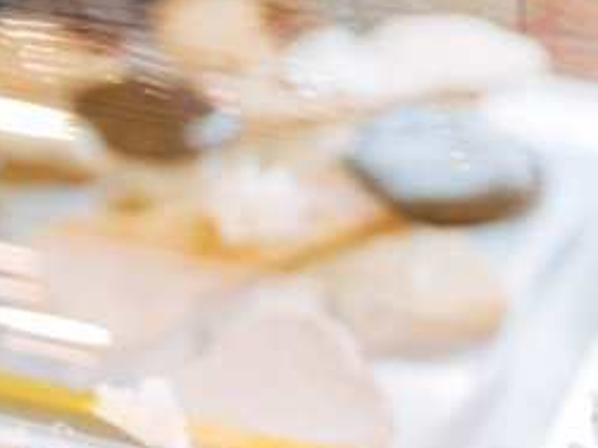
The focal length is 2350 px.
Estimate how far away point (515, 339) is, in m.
1.01
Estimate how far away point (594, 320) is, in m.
1.00
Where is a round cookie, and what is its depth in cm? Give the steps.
Pixel: (446, 165)
Opposite edges: (356, 146), (539, 189)
Apparent size = √((539 − 356)² + (189 − 146)²) = 188 px
Physical size ≈ 8.3 cm
Depth = focal length × physical size ÷ apparent size = 2350 × 8.3 ÷ 188 = 103.8 cm
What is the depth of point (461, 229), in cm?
102.5
